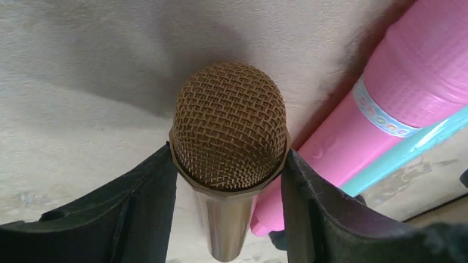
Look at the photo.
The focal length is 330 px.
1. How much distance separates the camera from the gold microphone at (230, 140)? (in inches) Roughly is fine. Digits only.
4
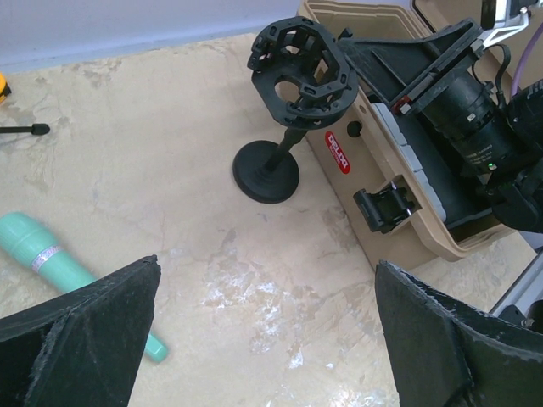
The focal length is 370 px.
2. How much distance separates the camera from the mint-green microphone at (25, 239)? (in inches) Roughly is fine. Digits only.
15
